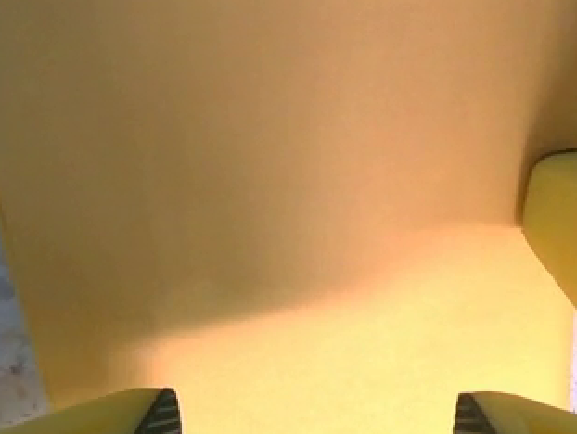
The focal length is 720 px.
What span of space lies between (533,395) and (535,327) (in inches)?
0.74

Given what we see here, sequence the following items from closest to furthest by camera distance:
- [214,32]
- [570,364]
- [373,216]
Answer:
[214,32] < [373,216] < [570,364]

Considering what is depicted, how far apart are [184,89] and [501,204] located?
0.061m

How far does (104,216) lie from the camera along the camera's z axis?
9.1 centimetres

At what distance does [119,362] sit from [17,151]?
0.033m

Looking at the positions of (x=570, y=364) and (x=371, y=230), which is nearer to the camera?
(x=371, y=230)

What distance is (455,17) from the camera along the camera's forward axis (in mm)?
105

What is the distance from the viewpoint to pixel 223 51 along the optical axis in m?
0.090

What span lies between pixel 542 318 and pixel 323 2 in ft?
0.270

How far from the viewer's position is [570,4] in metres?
0.117

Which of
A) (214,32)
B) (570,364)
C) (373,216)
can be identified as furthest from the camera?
(570,364)

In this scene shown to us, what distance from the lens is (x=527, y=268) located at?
13.3 centimetres

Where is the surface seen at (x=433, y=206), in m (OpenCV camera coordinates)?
(0.023, -0.002, 0.115)

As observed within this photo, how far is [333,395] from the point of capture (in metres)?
0.119

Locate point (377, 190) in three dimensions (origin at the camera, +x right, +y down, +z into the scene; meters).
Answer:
(0.013, -0.004, 0.108)

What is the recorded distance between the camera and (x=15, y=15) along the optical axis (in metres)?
0.078

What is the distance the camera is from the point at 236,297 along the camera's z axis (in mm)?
103

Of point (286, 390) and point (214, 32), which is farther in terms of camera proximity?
point (286, 390)

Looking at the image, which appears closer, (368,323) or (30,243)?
(30,243)

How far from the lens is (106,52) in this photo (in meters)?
0.084

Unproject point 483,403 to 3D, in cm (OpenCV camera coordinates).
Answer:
(2.3, 2.1, 8.5)

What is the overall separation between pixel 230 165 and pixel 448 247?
1.71 inches
